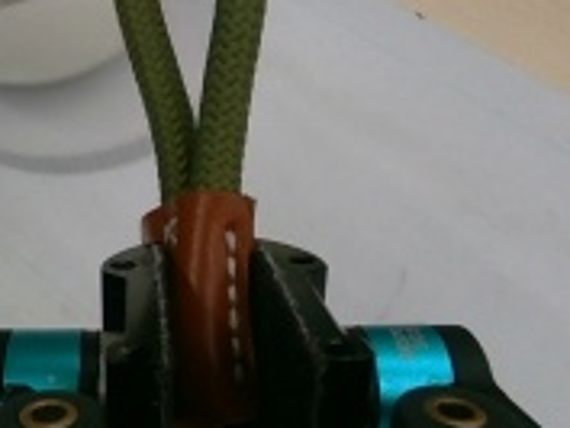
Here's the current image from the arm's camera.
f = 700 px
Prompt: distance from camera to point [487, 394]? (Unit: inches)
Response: Close to 3.3 inches.

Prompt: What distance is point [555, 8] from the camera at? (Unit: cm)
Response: 37.6 centimetres from the camera.

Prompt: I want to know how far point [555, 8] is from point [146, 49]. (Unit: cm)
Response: I'd say 31.2 centimetres.

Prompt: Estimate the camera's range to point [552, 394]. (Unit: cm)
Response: The depth is 27.5 centimetres.

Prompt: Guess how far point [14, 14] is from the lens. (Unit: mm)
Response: I'd say 237 millimetres.

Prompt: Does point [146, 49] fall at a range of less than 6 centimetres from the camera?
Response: No

